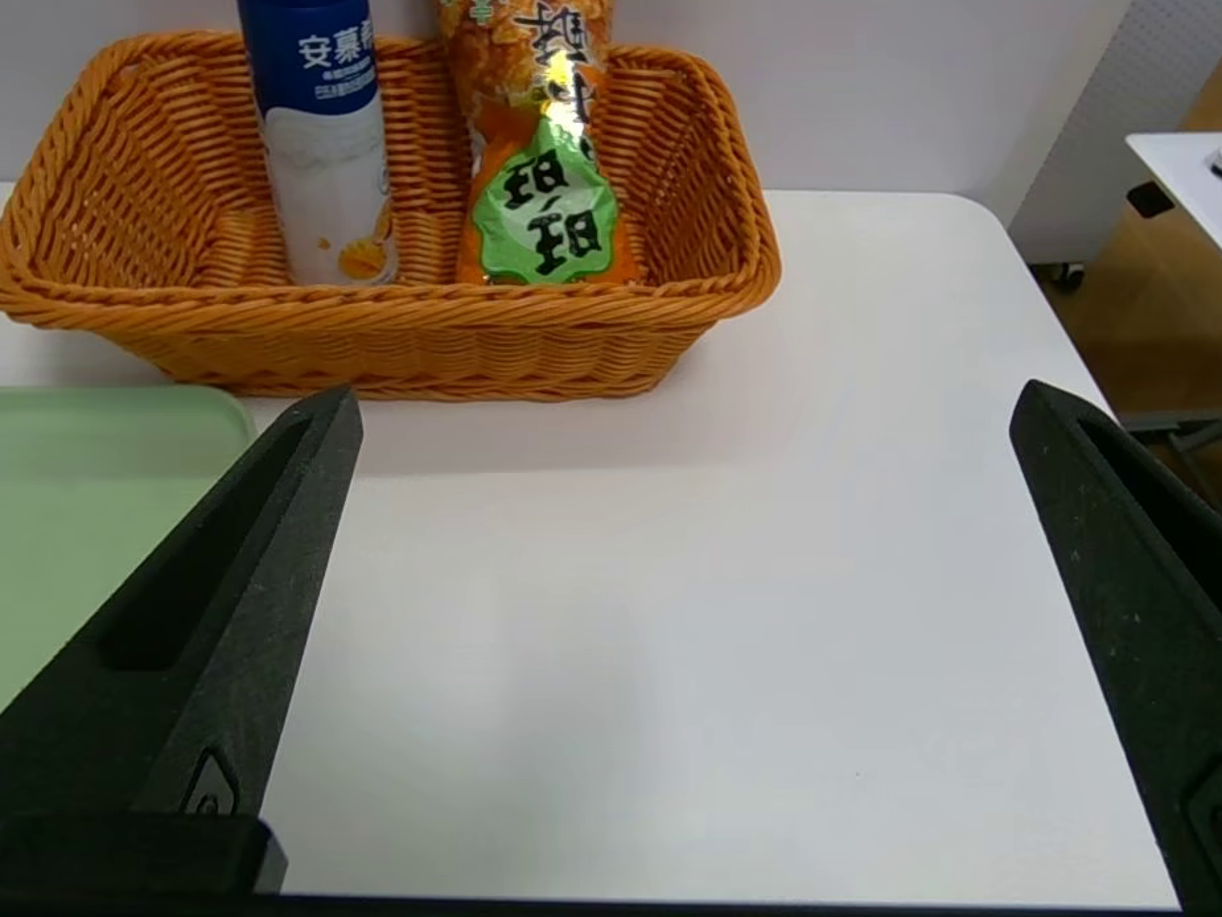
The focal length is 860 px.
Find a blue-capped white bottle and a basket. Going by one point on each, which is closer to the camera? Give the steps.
Blue-capped white bottle: pixel (305, 20), depth: about 29.8 cm
Basket: pixel (135, 254), depth: about 37.9 cm
Comparison: 29.8 < 37.9
Closer to the camera: blue-capped white bottle
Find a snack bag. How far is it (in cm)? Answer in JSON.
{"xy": [523, 13], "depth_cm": 35.4}
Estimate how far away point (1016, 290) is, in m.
0.480
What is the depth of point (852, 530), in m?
0.367
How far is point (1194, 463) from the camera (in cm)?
142.3
